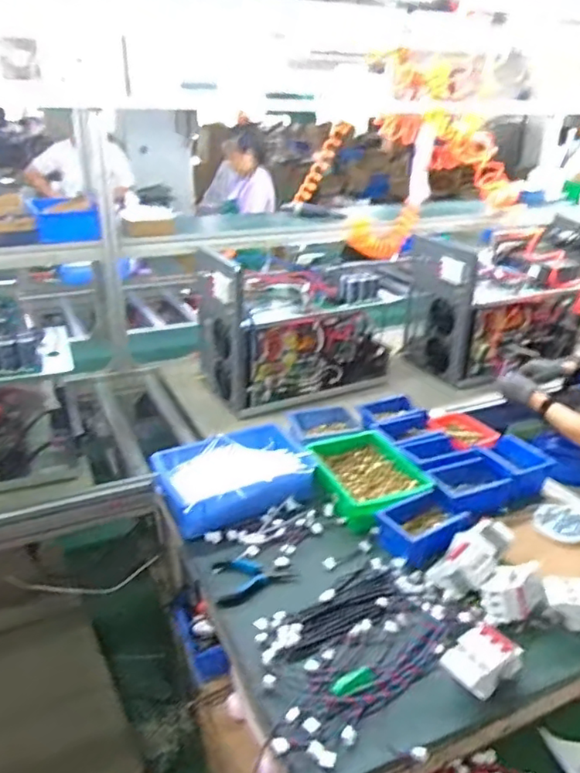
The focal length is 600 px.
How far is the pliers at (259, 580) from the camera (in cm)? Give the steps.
Edges: (218, 598), (292, 580)
Real span across the line of sight ≈ 13.6 cm
Span in the image = √((292 − 218)² + (598 − 580)²) = 76 px
Distance from the camera = focal length × real span / span in the image = 600 × 13.6 / 76 = 107.4 cm
